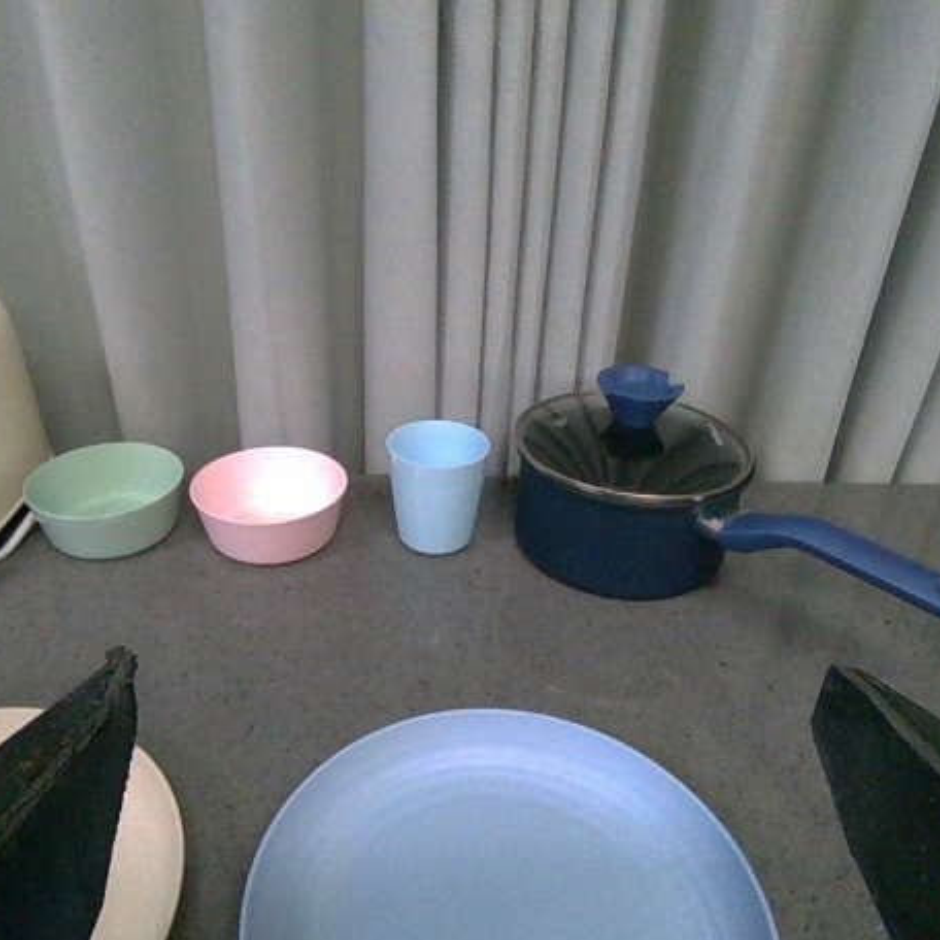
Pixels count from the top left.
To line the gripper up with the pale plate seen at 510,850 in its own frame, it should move 0.04 m to the right and 0.27 m down.
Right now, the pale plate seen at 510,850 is 0.33 m from the gripper tips.
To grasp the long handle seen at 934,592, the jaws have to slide right.
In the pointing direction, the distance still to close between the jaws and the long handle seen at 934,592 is 0.27 m.
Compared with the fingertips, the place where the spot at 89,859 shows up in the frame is lower.
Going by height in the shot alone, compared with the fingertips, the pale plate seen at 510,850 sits lower.
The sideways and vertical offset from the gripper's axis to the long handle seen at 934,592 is 0.27 m to the right and 0.19 m down.
